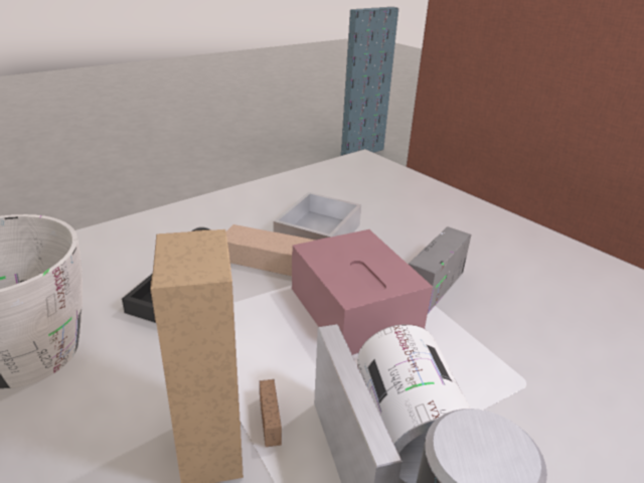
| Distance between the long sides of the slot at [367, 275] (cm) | 1.7 centimetres |
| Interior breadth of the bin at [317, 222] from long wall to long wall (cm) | 7.5 centimetres |
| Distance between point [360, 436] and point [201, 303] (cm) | 13.4 centimetres |
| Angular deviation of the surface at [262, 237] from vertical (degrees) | 90° |
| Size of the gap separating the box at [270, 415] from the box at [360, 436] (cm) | 3.4 centimetres |
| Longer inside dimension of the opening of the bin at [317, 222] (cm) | 9.4 centimetres |
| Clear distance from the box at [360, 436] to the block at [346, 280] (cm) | 5.5 centimetres |
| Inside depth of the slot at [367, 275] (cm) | 0.4 centimetres |
